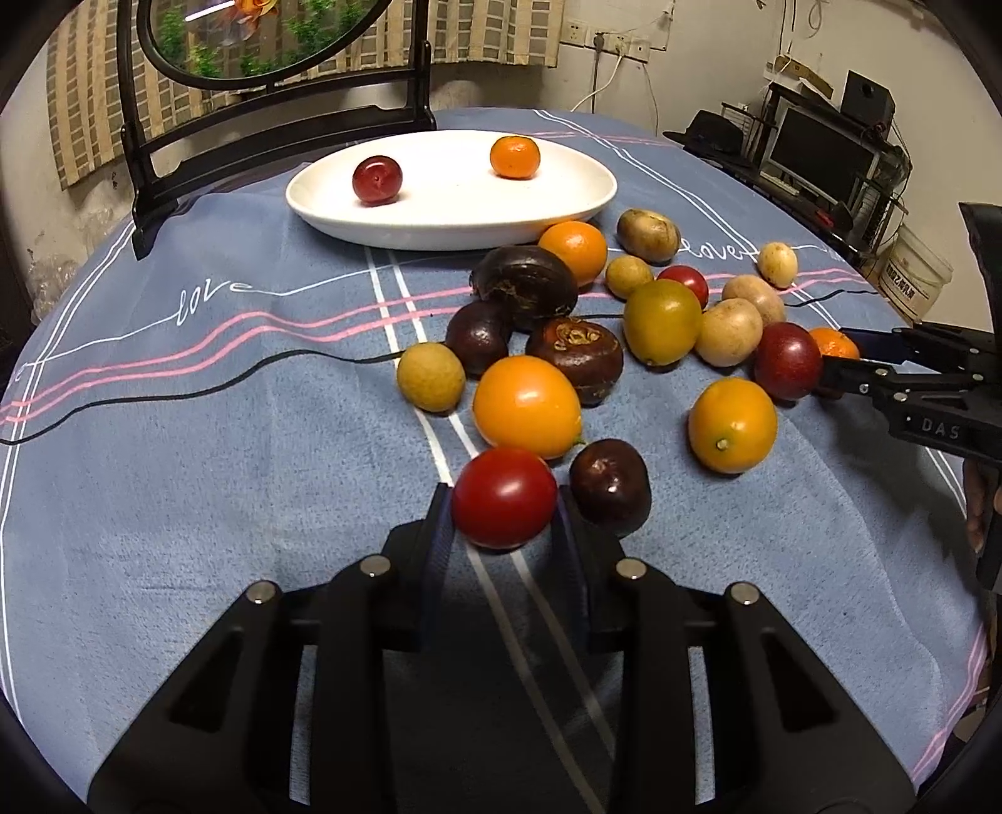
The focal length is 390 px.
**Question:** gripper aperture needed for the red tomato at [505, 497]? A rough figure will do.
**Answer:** 0.03 m

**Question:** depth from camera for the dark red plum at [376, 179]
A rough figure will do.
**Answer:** 0.24 m

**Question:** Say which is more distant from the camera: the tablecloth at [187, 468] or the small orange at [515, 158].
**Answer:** The small orange

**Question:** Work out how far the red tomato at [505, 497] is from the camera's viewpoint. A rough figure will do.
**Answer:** 0.10 m

